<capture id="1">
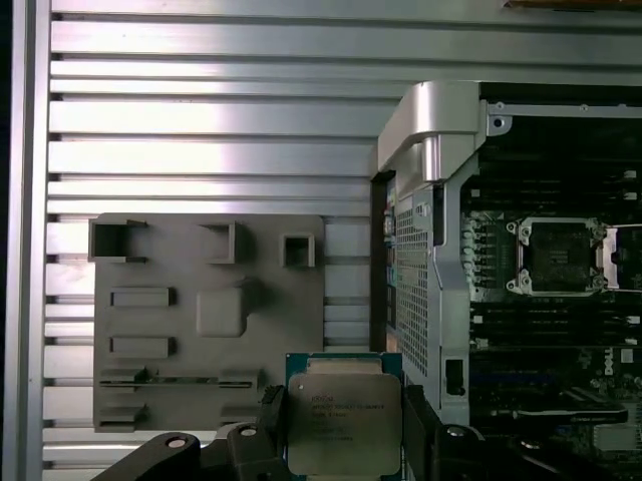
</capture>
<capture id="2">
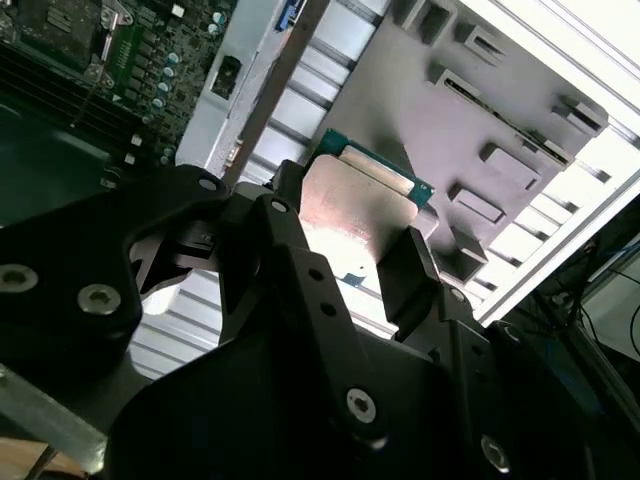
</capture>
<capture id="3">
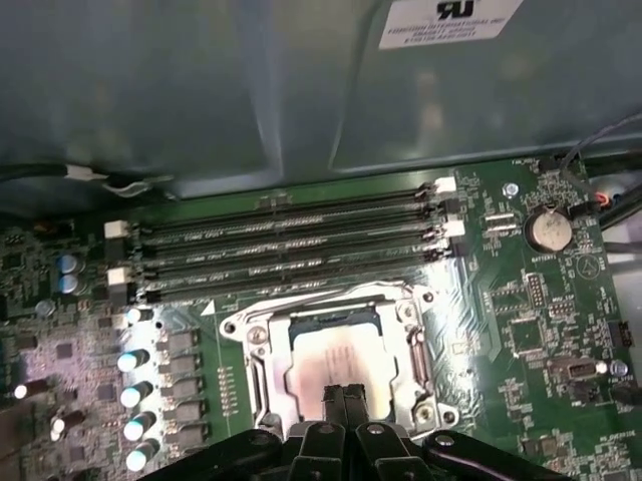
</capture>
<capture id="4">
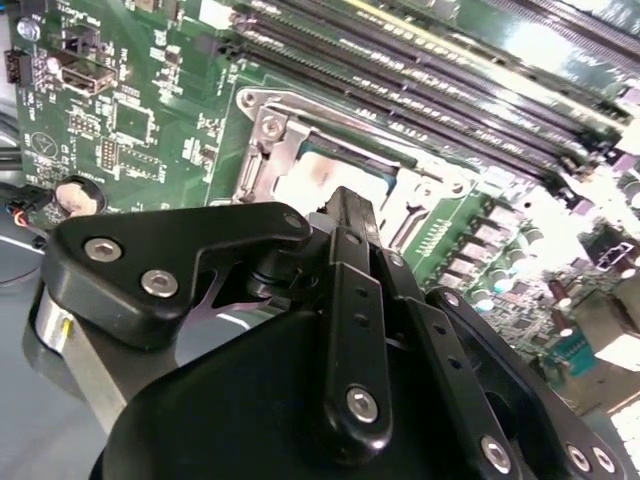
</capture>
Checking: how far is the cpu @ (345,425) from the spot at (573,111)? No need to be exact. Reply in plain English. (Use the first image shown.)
approx 21 cm

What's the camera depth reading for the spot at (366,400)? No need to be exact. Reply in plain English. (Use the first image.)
I'd say 15 cm.

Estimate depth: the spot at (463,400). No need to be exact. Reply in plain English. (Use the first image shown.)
Somewhere near 22 cm.

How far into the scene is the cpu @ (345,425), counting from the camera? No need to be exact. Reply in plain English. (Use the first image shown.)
Roughly 15 cm from the viewpoint.

